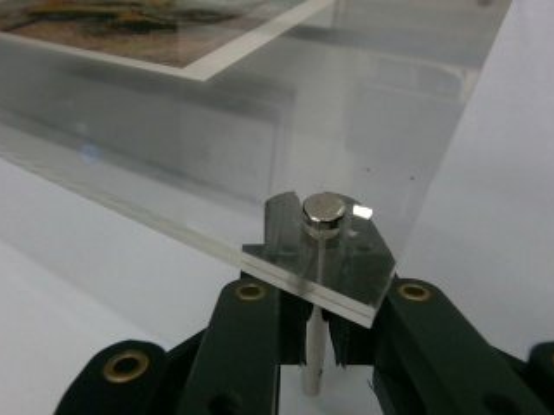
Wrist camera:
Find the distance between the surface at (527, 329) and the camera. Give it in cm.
about 11.4 centimeters
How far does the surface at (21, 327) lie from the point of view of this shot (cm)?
about 13.9 centimeters
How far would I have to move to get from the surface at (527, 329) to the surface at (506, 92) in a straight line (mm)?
about 109 millimeters
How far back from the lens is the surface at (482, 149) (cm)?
about 15.4 centimeters
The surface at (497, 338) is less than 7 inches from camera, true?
yes
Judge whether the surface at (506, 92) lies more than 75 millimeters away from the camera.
yes
